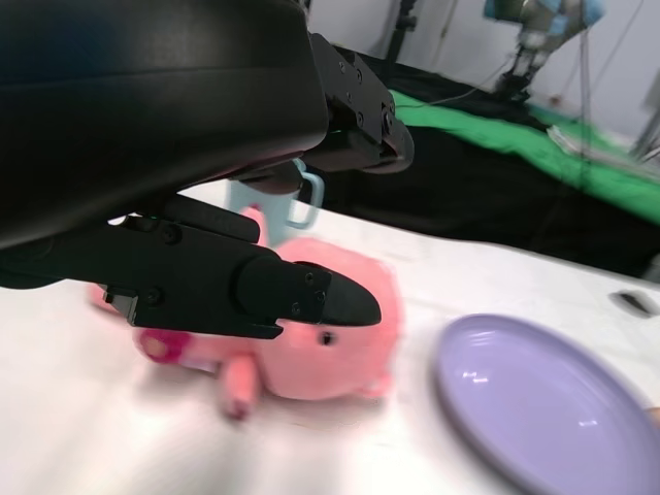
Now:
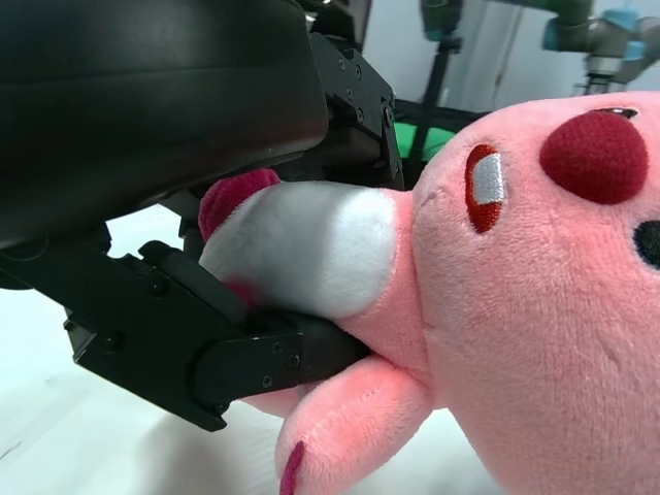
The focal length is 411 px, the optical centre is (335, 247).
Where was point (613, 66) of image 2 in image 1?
[538, 40]
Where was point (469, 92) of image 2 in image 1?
[417, 43]
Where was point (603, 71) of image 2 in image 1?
[530, 45]
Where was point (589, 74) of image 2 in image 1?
[519, 45]
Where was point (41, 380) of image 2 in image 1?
hidden
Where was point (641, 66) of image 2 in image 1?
[562, 40]
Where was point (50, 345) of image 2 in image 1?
hidden
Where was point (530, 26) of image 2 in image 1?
out of view
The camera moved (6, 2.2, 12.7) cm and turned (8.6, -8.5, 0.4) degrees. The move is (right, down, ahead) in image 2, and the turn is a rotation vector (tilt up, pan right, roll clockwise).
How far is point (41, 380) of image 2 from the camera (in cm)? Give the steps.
Match in image 1: hidden, so can't triangulate
Depth by eye ≈ 23.3 cm
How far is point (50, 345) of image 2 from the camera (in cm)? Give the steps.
Match in image 1: hidden, so can't triangulate
Depth by eye ≈ 25.8 cm
